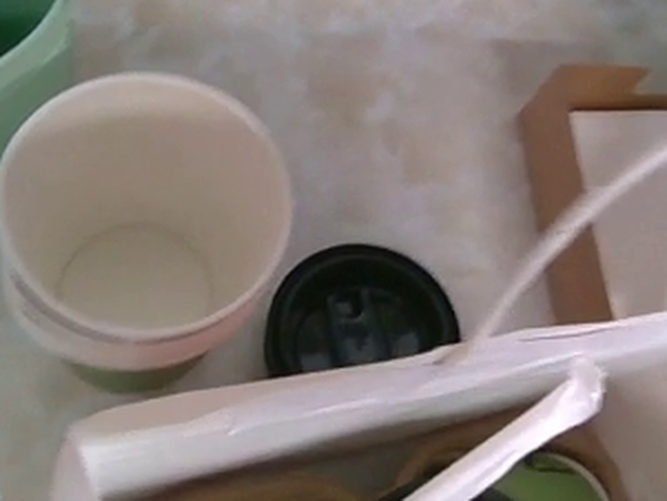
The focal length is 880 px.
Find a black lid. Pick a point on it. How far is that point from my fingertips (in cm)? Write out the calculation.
Where the fingertips would meet: pixel (424, 494), depth: about 9.4 cm
Black lid: pixel (355, 302), depth: about 41.6 cm
Forward = object depth - fingertip depth = 41.6 - 9.4 = 32.2 cm
Right of the fingertips: about -3.0 cm
Down from the fingertips: about 2.6 cm
Total distance = sqrt(forward^2 + right^2 + down^2) = sqrt(32.2^2 + (-3.0)^2 + 2.6^2) = 32.4 cm
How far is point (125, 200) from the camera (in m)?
0.349
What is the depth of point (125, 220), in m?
0.367
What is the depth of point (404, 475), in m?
0.367
